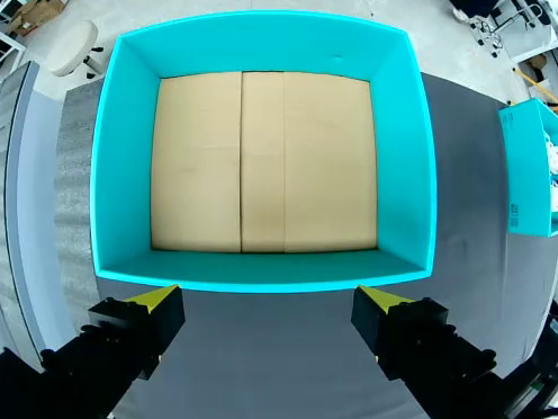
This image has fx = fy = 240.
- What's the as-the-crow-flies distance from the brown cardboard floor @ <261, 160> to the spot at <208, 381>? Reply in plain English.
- The spot at <208, 381> lies at a distance from the brown cardboard floor @ <261, 160> of about 41.5 centimetres.
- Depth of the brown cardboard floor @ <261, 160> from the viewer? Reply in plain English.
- The brown cardboard floor @ <261, 160> appears at a camera distance of 33.9 centimetres.
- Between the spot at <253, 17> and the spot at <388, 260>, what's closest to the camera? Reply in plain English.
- Between the spot at <253, 17> and the spot at <388, 260>, the one closer to the camera is the spot at <253, 17>.
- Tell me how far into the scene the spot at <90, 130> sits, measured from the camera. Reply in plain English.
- From the lens, the spot at <90, 130> is about 32.7 centimetres away.
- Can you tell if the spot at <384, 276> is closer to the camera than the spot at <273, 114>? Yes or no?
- Yes.
